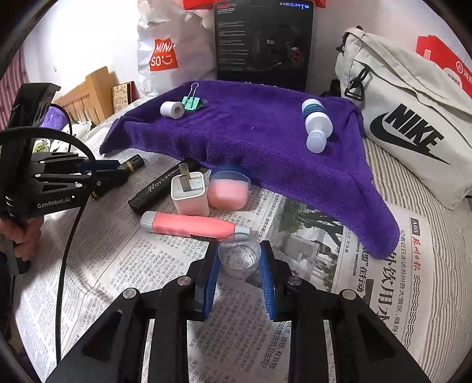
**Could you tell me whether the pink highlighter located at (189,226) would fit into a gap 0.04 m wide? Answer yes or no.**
Yes.

